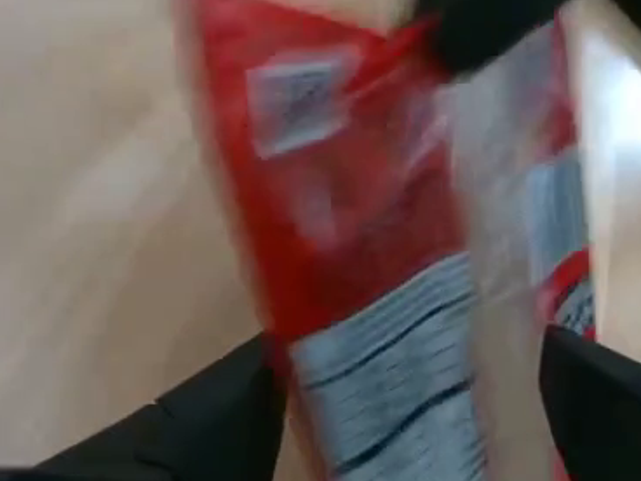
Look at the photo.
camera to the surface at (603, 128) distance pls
0.305 m
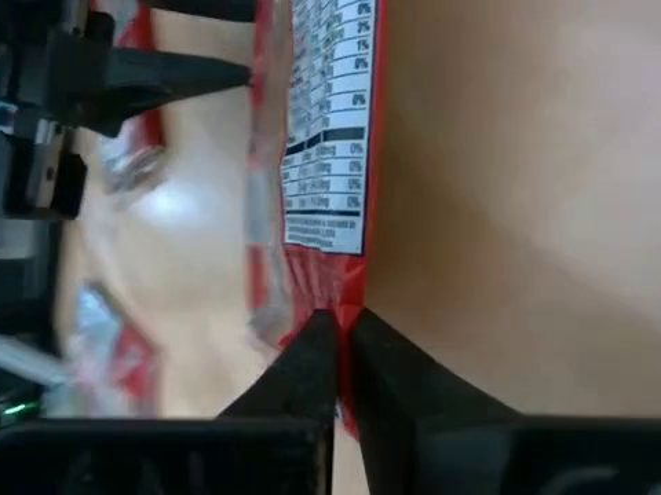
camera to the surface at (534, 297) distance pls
0.113 m
